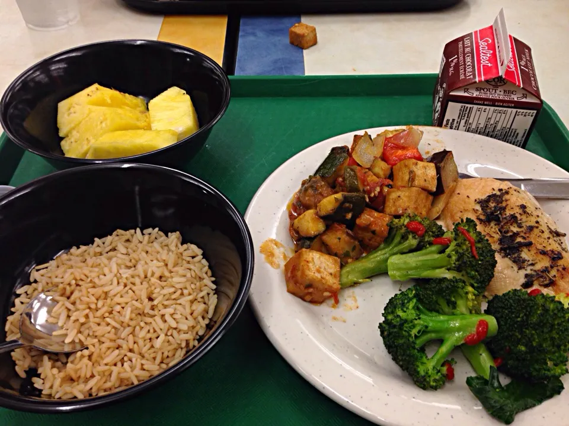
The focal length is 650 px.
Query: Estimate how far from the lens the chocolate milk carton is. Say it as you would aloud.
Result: forty-eight centimetres
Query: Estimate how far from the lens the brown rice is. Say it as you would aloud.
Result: thirty-eight centimetres
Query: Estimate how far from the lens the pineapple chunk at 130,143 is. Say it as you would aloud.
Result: forty-five centimetres
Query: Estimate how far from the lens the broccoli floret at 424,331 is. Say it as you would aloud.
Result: thirty-eight centimetres
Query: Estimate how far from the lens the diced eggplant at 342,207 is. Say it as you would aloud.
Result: forty-two centimetres
